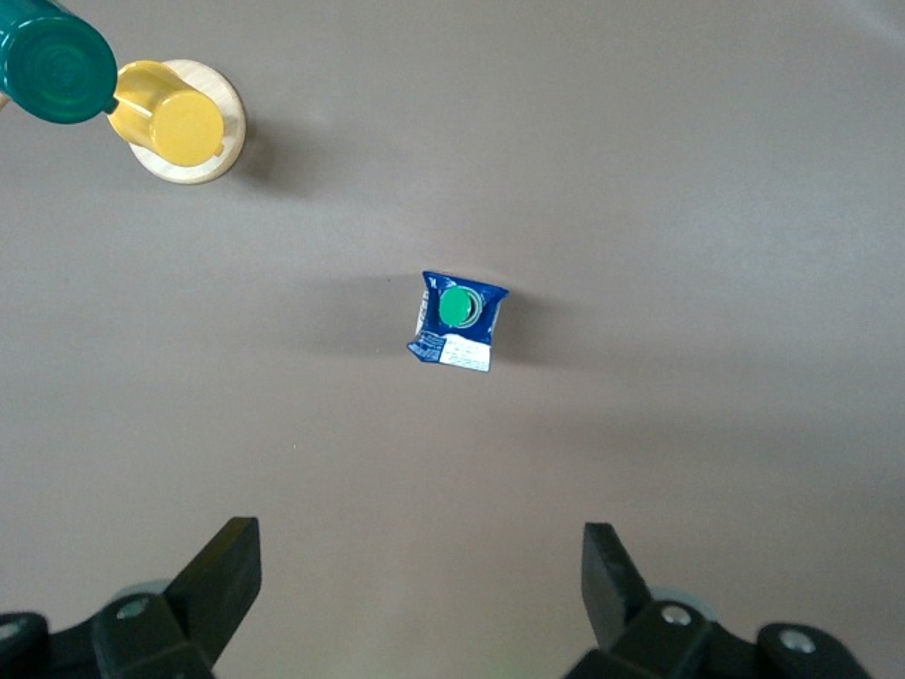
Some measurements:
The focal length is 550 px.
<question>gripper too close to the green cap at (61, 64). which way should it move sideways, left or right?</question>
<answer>Right</answer>
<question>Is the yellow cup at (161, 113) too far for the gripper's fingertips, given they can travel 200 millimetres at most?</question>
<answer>Yep</answer>
